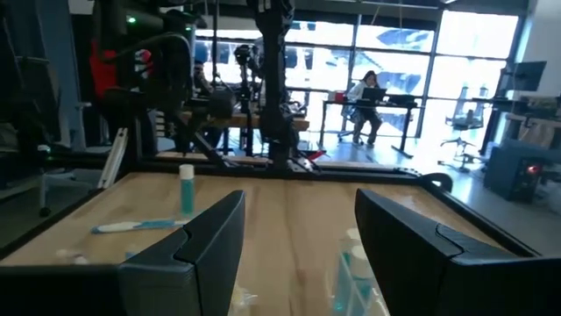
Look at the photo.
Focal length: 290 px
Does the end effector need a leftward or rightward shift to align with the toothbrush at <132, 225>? Left
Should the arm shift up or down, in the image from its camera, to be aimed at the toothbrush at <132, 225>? Down
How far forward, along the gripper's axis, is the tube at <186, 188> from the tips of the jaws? 13.0 in
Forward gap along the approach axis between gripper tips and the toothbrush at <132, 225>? 11.1 in
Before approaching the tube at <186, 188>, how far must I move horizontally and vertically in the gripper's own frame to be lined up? 6.6 in to the left, 6.5 in down
